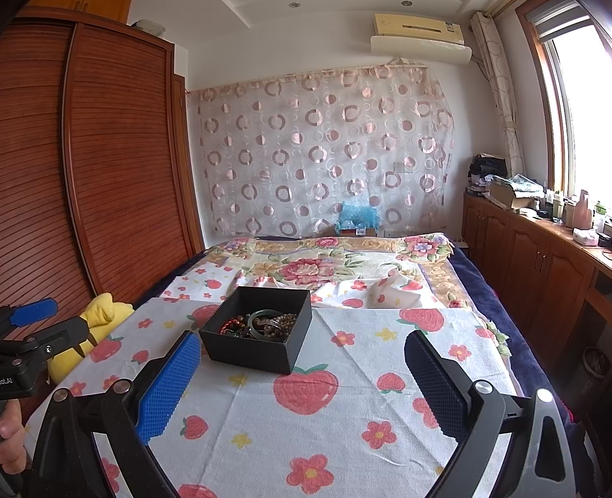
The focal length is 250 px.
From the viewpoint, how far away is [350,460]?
177 mm

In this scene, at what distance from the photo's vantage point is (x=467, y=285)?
3.038 feet

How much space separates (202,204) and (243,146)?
2.358 feet

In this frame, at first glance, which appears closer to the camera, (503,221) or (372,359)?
(372,359)

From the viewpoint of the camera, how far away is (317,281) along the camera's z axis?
3.663ft

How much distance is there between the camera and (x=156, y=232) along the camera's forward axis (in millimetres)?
1139

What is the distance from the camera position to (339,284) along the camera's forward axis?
3.393 feet

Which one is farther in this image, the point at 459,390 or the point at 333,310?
the point at 333,310

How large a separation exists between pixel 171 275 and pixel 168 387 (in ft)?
4.08

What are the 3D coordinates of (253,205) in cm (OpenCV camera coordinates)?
(-48.3, -40.4, 227.1)

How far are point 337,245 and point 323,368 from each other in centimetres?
118.1

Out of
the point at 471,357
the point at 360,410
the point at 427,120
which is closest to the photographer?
the point at 360,410

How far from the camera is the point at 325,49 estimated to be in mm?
1697

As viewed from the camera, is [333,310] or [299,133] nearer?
[333,310]

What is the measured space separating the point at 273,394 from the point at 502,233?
69.03 inches

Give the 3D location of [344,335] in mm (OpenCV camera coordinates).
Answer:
(58, 129, 362)

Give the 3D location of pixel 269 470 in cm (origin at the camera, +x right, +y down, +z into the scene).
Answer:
(-3.5, 21.2, 17.1)

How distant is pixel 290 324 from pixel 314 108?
201.8 centimetres

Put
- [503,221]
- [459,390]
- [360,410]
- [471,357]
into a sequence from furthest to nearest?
[503,221] → [471,357] → [360,410] → [459,390]

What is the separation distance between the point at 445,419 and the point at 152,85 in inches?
61.53

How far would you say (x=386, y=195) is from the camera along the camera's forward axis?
2.06 metres

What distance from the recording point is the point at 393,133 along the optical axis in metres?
1.85

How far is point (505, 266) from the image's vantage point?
128.1cm
